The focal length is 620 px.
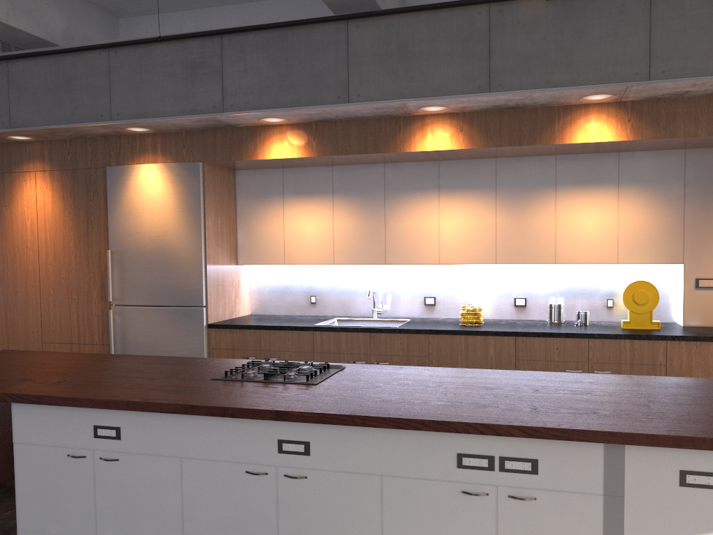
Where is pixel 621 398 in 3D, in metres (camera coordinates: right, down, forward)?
(1.13, 0.56, 2.93)

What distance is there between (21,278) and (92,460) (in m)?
3.41

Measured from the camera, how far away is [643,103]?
14.3 ft

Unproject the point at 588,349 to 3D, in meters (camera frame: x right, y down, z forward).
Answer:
(1.52, 0.51, 4.56)

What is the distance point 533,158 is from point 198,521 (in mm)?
3709

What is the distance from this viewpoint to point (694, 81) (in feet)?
12.8

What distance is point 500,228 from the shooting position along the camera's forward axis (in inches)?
205

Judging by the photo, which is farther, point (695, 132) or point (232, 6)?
point (232, 6)

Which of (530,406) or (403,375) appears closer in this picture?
(530,406)

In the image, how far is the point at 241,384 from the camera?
10.9ft

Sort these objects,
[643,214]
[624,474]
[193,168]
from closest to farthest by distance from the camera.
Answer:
[624,474] → [643,214] → [193,168]

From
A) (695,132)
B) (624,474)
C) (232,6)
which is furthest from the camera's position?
(232,6)

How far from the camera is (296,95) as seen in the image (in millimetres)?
4524

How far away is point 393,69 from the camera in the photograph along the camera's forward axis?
4326 millimetres

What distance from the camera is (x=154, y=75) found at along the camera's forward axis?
15.8 ft

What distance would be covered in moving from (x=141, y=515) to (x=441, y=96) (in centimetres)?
315

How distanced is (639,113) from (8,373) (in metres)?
4.47

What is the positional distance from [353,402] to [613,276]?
318cm

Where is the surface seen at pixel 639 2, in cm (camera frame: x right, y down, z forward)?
(162, -176, 389)

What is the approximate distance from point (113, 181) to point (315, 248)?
1.89 m

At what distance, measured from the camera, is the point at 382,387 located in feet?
10.5

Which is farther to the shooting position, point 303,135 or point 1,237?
point 1,237

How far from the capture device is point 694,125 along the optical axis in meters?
4.30
